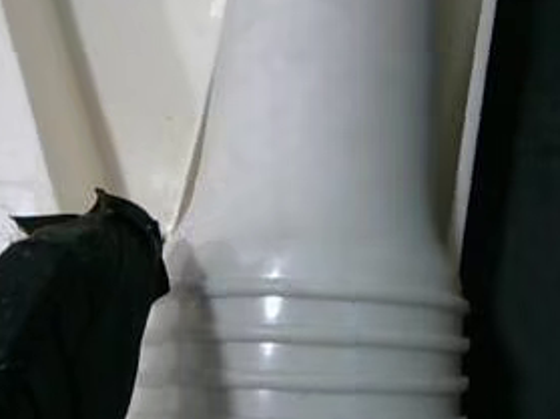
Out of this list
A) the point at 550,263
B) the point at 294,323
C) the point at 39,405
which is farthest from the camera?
the point at 550,263

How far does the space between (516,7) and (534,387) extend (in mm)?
81

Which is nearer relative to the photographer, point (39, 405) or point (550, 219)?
point (39, 405)

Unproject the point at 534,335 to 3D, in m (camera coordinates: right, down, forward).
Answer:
(0.050, 0.025, 0.160)

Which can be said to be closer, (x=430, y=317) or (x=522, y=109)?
(x=430, y=317)

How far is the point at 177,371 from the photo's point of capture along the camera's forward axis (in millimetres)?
112

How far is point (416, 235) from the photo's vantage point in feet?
0.389

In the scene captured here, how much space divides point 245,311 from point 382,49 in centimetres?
4.4

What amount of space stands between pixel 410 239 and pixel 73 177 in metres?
0.083

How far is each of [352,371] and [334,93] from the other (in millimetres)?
40

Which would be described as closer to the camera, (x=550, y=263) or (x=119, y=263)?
(x=119, y=263)

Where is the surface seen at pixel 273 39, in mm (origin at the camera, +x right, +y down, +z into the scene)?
(-1, -26, 125)

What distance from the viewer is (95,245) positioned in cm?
8.7

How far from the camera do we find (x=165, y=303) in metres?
0.115

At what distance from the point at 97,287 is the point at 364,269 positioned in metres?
0.040

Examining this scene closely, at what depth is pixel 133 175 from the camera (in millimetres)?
179

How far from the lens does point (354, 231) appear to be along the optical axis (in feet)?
0.372

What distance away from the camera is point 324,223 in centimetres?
11.3

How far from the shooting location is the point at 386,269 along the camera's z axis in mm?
113

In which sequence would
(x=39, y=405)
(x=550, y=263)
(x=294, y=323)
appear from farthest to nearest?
(x=550, y=263) > (x=294, y=323) > (x=39, y=405)

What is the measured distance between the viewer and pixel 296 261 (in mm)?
111

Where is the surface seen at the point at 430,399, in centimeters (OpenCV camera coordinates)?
(2.1, 2.6, 11.3)

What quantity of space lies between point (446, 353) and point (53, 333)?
60 mm
